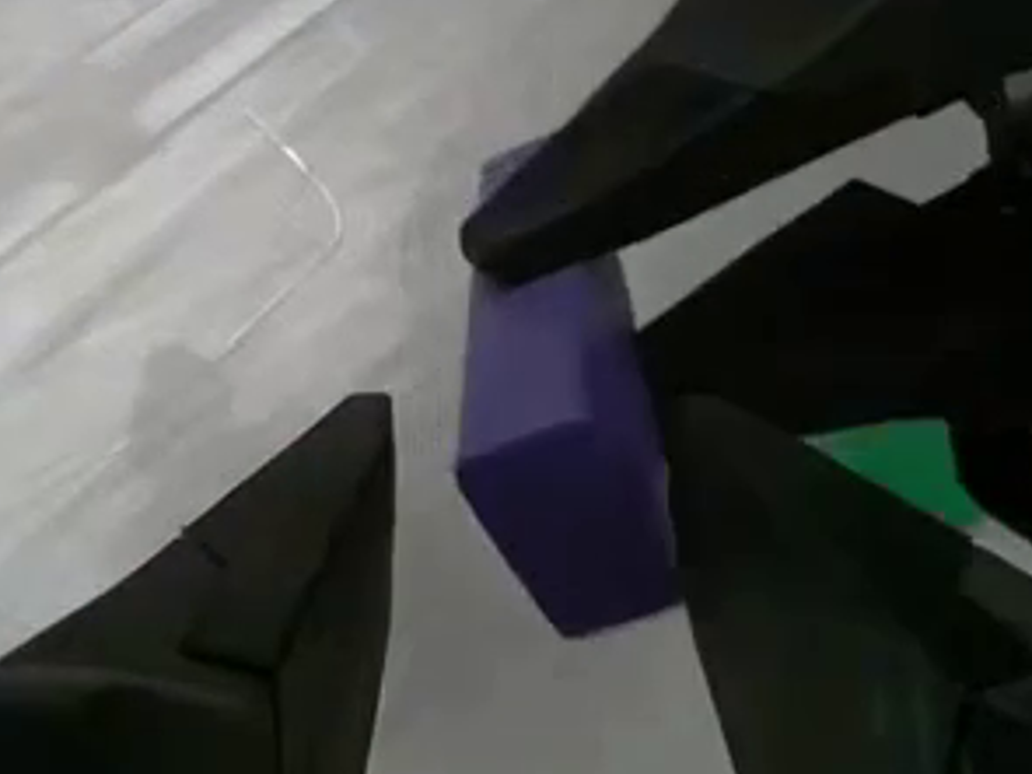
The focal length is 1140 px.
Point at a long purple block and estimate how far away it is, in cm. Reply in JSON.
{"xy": [561, 460], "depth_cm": 11.1}
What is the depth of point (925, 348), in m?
0.149
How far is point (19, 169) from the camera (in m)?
0.268
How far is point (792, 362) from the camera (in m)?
0.152
